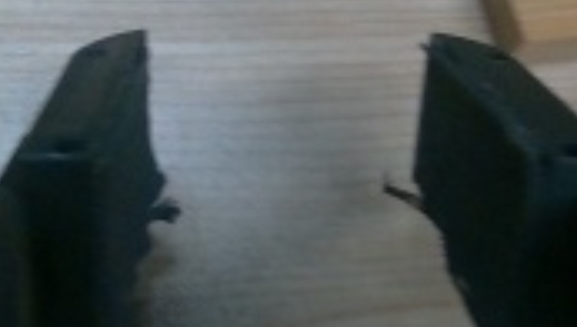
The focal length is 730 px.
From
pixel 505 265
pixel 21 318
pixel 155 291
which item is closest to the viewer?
pixel 21 318

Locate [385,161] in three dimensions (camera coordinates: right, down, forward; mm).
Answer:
(16, -1, 126)

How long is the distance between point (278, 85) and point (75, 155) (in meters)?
0.061

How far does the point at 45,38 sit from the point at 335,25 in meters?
0.053

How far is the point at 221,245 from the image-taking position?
0.382 feet

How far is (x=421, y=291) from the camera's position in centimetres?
11.9

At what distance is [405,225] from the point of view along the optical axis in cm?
12.2

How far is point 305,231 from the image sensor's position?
11.9 cm

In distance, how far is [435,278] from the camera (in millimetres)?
120

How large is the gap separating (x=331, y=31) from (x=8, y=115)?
0.194 feet

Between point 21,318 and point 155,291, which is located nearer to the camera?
point 21,318

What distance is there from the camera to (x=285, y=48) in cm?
13.0

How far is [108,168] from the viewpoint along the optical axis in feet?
0.243

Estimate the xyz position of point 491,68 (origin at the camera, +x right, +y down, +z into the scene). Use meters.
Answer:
(0.025, -0.012, 0.091)

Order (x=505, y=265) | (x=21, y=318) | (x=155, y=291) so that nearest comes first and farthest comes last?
(x=21, y=318)
(x=505, y=265)
(x=155, y=291)

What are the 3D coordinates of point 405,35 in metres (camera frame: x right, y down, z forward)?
(0.021, -0.024, 0.135)

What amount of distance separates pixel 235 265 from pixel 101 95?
0.143ft

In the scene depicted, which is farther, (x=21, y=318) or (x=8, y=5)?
(x=8, y=5)

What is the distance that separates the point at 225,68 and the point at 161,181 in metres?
0.024

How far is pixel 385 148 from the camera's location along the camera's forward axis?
4.98 inches

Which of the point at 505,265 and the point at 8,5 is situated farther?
the point at 8,5

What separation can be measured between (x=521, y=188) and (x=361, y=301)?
4.7 cm

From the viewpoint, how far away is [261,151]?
12.3 centimetres
